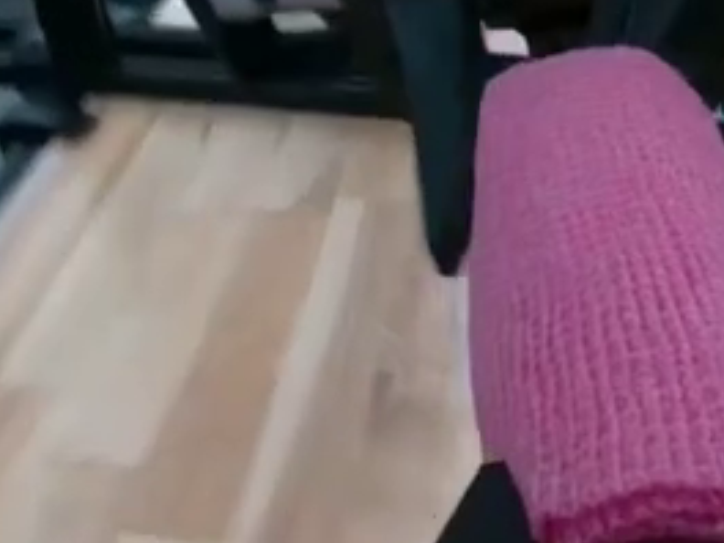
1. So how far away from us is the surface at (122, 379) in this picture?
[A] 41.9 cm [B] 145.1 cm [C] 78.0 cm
[A] 41.9 cm
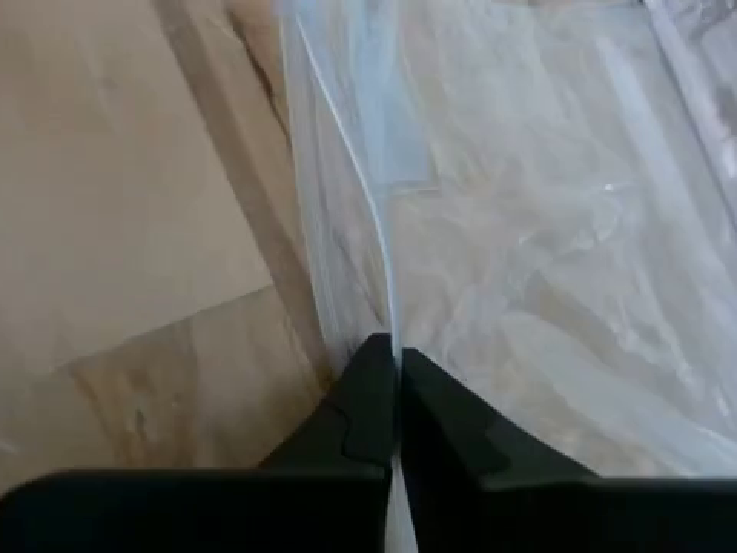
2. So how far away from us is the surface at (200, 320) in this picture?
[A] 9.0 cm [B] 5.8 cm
[A] 9.0 cm
